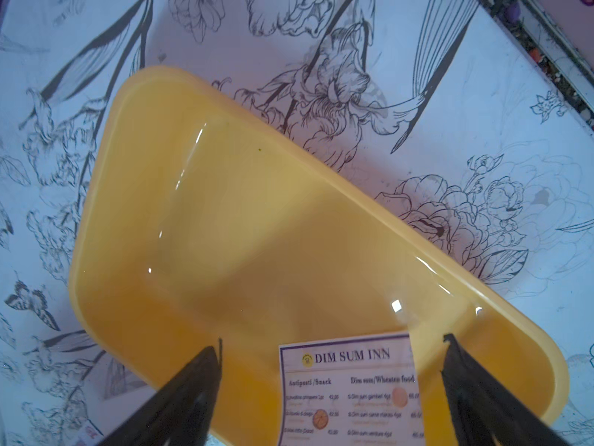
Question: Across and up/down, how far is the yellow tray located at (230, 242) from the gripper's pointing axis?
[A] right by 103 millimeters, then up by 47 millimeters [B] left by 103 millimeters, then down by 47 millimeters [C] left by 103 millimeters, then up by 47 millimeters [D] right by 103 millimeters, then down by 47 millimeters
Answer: B

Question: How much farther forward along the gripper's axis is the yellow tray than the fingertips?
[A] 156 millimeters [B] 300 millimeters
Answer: A

